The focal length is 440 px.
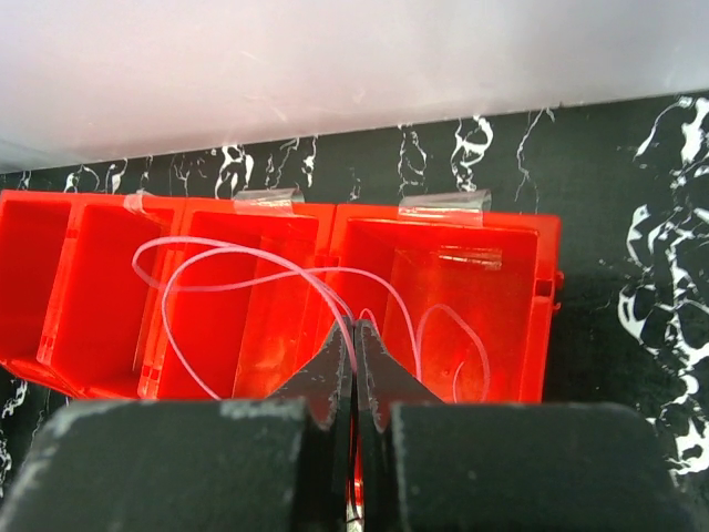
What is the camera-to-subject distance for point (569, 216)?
0.27 m

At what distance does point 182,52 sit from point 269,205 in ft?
0.35

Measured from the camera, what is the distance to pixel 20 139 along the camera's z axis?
0.42 meters

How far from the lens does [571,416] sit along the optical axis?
0.111 ft

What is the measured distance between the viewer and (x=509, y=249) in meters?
0.25

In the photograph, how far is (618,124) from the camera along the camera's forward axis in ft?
0.88

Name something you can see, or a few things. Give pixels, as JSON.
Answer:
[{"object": "pale cable", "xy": [164, 305]}]

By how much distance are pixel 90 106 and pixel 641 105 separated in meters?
0.40

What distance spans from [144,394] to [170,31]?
226 millimetres

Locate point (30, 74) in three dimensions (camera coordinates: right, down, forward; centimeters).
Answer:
(-22.9, -13.7, 29.9)

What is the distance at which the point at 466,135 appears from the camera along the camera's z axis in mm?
309

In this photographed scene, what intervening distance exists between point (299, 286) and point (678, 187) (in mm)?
258

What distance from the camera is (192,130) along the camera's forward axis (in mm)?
371

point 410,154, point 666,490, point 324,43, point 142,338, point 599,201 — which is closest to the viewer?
point 666,490

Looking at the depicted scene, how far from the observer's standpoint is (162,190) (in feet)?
1.41

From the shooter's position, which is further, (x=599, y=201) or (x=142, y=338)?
(x=142, y=338)

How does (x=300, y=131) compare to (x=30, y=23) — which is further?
(x=300, y=131)

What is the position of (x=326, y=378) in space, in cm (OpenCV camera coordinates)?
(-0.7, 2.3, 9.2)
